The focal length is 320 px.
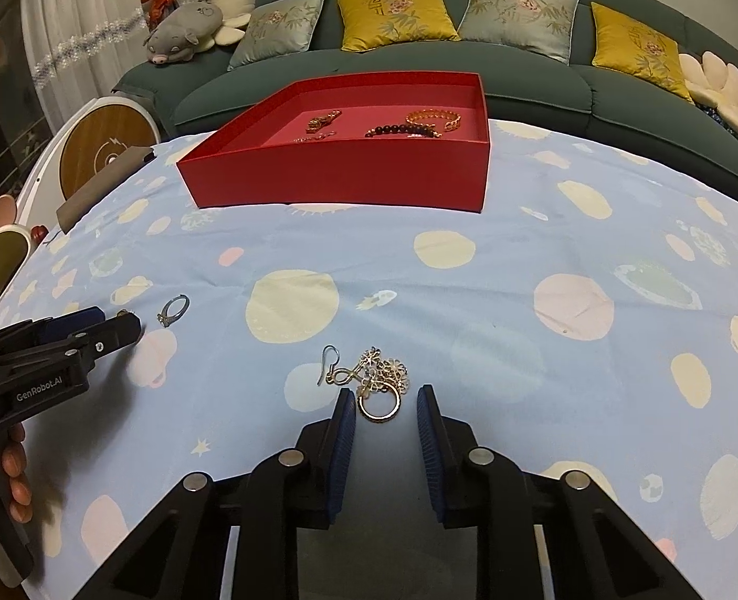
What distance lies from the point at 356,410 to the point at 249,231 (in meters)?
0.151

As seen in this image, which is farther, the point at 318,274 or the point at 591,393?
the point at 318,274

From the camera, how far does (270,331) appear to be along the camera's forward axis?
0.155m

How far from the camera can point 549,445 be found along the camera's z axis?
10.1 cm

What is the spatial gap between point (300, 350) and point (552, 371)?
0.373 ft

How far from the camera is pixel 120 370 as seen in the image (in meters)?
0.151

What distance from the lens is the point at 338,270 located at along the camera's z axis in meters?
0.175

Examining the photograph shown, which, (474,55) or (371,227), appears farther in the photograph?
(474,55)

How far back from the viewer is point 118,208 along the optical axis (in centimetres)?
30.9

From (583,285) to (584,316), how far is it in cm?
2.2

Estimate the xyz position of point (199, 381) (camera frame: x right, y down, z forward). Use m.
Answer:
(-0.084, 0.039, 0.141)

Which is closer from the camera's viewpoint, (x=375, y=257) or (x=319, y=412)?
(x=319, y=412)

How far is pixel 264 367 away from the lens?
14.2 centimetres

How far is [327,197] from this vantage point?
0.703 ft

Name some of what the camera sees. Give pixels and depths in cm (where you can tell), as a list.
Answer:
- gold ring [379,406]
- red box [331,179]: 20.0 cm
- flower drop earring [368,373]: 13.3 cm

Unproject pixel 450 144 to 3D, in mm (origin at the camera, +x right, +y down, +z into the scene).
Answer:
(44, -86, 160)

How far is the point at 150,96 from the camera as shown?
85.6 centimetres

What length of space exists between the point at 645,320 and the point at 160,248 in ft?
1.111
